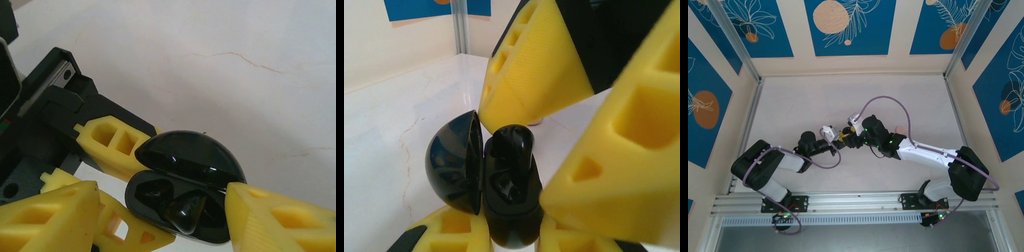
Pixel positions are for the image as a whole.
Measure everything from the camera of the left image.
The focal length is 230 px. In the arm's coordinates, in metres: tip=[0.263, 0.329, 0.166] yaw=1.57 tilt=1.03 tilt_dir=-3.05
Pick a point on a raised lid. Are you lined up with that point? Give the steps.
Raised lid: at (192, 156)
Going straight down, the gripper lands at: (164, 196)
Gap right in the picture ~ 0.012 m
Gap up in the picture ~ 0.013 m
Picture right, in the arm's axes = (cos(yaw), sin(yaw)) = (cos(1.57), sin(1.57)) = (0.001, 1.000)
Picture up, in the arm's axes = (-sin(yaw), cos(yaw)) = (-1.000, 0.001)
Move = gap right * picture right + gap up * picture up = 0.012 * (0.001, 1.000) + 0.013 * (-1.000, 0.001) = (-0.013, 0.012) m
Goal = tip + move = (0.263, 0.329) + (-0.013, 0.012) = (0.250, 0.341) m
Distance to move = sqrt((-0.013)**2 + 0.012**2) = 0.018 m
Lined up (within 0.02 m)? 0.018 < 0.02, so yes
